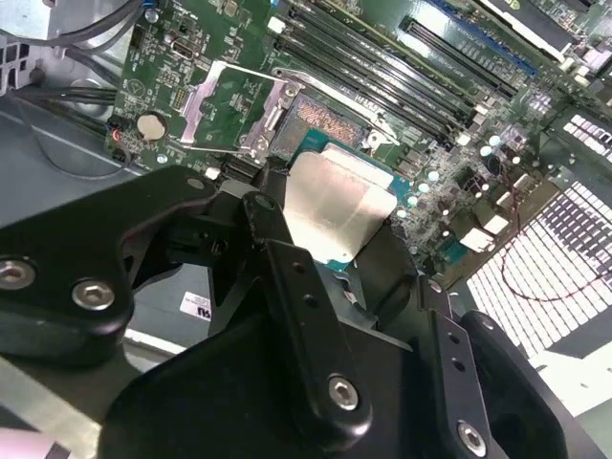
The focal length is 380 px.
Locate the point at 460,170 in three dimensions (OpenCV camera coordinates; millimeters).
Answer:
(123, -45, 298)

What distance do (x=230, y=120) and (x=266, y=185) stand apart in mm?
171

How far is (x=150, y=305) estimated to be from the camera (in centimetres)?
21.7

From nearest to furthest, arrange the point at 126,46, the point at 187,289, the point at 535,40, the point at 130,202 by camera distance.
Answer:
the point at 130,202 → the point at 535,40 → the point at 187,289 → the point at 126,46

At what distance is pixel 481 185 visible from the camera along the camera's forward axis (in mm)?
294

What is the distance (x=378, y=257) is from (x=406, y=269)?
0.063ft

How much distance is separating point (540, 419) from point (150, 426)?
0.08 m

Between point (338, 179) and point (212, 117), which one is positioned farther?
point (212, 117)

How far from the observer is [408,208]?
0.32 meters

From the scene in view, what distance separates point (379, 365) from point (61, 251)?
2.56 inches

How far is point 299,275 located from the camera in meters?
0.08

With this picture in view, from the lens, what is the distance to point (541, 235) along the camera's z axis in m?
0.27

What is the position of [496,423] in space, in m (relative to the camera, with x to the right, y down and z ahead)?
(0.048, 0.049, 0.093)

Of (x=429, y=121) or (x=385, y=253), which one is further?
(x=429, y=121)

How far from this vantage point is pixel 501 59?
0.25 metres

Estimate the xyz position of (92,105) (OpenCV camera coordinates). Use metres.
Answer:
(-0.165, -0.095, 0.292)

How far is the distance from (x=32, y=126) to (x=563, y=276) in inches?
15.07

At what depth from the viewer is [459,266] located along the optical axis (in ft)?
1.08

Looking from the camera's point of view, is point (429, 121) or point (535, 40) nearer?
point (535, 40)

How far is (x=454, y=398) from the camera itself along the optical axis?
7.3 centimetres

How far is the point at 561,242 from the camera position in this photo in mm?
251

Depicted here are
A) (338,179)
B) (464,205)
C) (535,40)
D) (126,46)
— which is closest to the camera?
(338,179)

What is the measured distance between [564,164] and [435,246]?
11.7cm
